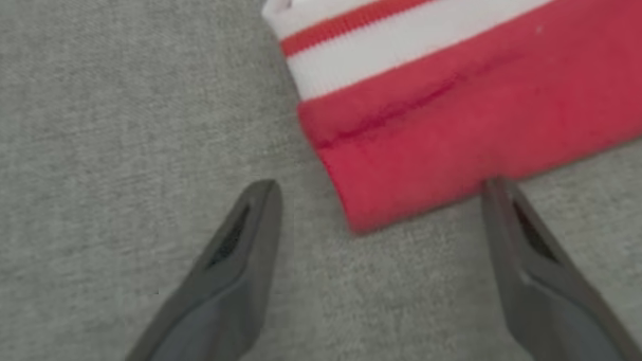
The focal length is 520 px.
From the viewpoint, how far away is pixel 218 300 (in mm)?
78

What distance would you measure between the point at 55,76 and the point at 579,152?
0.121 meters

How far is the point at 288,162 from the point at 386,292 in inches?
1.35

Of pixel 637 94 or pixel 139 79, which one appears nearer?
pixel 637 94

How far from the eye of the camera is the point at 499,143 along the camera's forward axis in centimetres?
10.3

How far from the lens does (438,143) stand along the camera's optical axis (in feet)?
0.337

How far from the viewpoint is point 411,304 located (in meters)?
0.098

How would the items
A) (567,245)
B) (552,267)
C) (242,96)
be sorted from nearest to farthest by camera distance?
(552,267) < (567,245) < (242,96)

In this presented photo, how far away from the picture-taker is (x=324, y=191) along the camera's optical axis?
109mm

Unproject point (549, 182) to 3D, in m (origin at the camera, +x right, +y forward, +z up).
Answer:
(0.049, 0.106, -0.001)

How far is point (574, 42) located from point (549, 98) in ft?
0.045

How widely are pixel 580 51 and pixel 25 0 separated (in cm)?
13.8

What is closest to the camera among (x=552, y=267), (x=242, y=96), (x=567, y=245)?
(x=552, y=267)

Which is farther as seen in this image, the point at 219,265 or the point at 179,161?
the point at 179,161

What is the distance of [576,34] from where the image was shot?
10.4 cm

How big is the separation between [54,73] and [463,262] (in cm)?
10.4

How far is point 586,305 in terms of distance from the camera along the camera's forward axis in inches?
2.70

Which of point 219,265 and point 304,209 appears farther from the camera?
point 304,209

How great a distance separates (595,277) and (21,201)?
118 mm

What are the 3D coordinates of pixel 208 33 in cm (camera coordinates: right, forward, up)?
(-2.7, 13.0, 3.6)

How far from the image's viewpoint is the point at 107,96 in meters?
0.125

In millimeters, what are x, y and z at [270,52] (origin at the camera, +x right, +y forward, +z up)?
(-12, 125, 31)

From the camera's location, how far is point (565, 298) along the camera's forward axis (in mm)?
70
